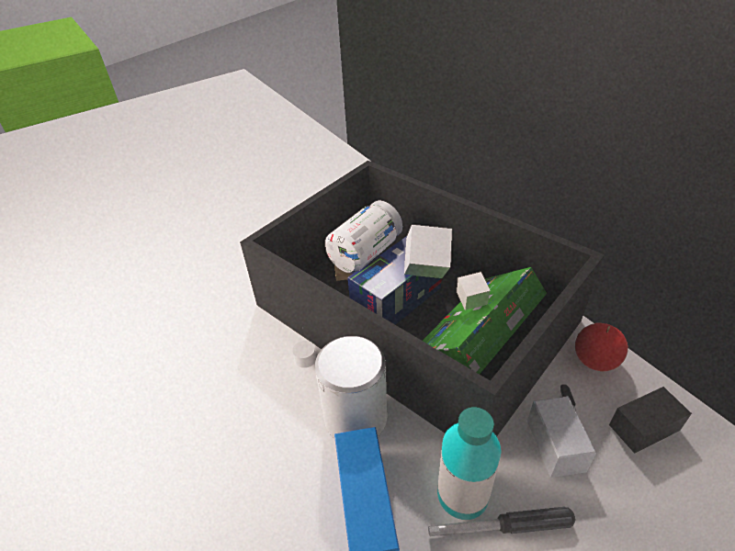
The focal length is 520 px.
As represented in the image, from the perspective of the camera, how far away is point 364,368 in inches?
20.98

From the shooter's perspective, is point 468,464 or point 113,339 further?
point 113,339

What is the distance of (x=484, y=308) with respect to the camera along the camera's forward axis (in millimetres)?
630

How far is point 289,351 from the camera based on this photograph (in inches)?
27.39

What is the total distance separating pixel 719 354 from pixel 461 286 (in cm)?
61.6

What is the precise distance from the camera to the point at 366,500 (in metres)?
0.489

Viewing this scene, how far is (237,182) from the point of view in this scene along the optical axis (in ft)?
3.332

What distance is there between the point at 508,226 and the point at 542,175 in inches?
19.04

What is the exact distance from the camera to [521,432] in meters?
0.593

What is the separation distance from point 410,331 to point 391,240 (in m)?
0.129

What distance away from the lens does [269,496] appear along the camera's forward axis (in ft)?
1.807

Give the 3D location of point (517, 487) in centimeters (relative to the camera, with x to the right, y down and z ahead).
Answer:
(15.8, 22.3, 54.7)

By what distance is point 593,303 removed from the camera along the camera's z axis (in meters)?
1.140

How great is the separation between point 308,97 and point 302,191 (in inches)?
77.28

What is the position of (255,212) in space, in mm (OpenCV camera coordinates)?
(-202, -114, 937)

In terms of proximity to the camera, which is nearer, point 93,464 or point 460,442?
point 460,442

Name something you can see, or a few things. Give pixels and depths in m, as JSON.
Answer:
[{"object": "screwdriver", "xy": [512, 522], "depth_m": 0.503}, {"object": "box", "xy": [489, 320], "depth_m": 0.605}, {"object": "jar", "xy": [364, 236], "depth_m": 0.686}, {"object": "bottle", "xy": [469, 465], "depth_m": 0.458}]

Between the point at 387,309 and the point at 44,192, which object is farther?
the point at 44,192
